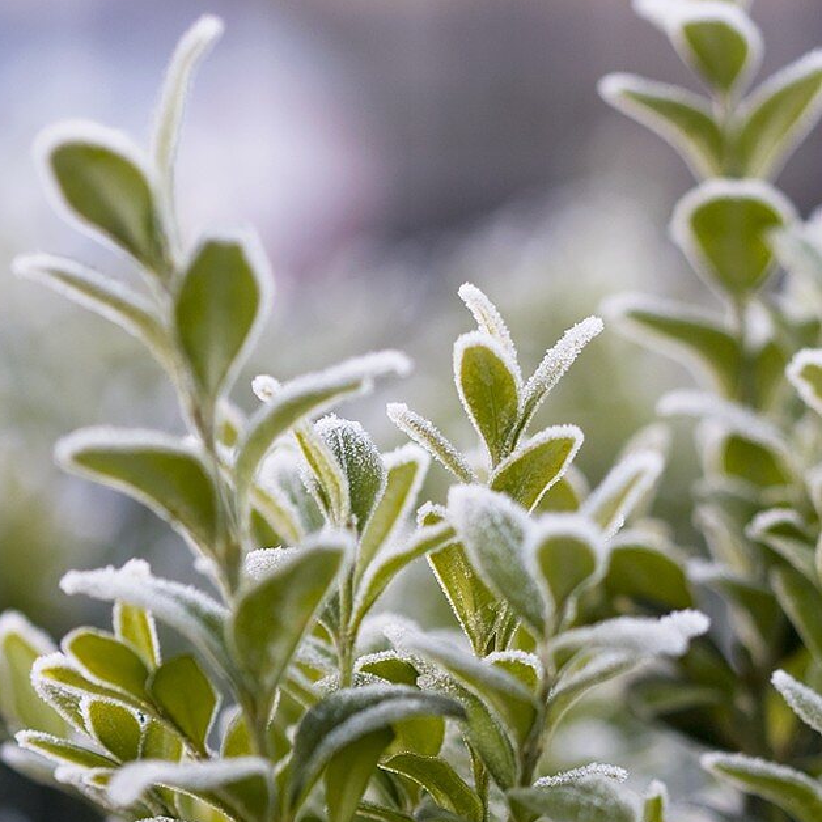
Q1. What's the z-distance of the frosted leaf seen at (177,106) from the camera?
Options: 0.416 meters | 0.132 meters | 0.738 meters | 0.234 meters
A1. 0.234 meters

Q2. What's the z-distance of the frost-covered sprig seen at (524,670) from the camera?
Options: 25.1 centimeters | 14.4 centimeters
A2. 25.1 centimeters

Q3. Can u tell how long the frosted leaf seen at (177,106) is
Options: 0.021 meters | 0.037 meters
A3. 0.021 meters

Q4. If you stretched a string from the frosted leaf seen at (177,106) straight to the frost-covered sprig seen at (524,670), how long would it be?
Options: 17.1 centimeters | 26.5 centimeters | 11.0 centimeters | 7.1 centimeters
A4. 7.1 centimeters

